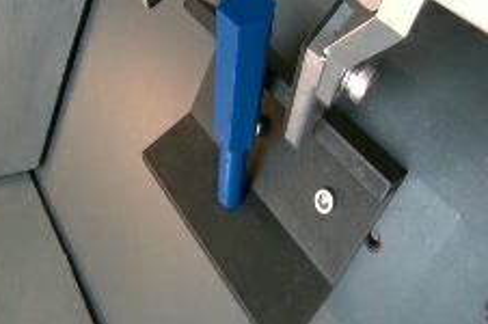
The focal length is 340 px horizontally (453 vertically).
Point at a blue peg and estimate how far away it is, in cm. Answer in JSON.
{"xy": [245, 11], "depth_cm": 12.3}
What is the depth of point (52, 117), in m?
0.359
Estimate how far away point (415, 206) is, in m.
0.158
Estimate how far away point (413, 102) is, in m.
0.159
